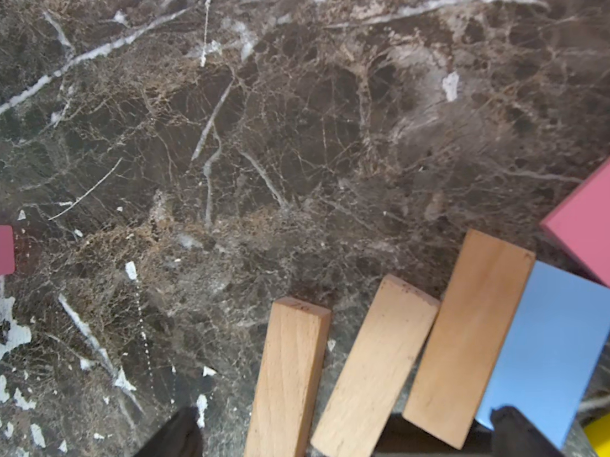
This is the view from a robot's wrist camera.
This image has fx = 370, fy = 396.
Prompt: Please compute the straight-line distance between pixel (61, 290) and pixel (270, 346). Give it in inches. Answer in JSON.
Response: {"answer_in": 6.0}

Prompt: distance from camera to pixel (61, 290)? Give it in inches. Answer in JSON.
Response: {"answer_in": 9.6}

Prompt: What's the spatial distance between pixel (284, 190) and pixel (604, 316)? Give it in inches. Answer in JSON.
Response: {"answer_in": 5.4}

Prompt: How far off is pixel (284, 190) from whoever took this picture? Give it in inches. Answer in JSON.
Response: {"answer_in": 7.2}

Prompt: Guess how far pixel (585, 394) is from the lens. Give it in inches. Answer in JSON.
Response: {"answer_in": 5.3}

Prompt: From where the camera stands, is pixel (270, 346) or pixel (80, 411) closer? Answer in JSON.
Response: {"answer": "pixel (270, 346)"}

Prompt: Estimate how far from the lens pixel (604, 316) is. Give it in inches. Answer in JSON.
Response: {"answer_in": 4.7}

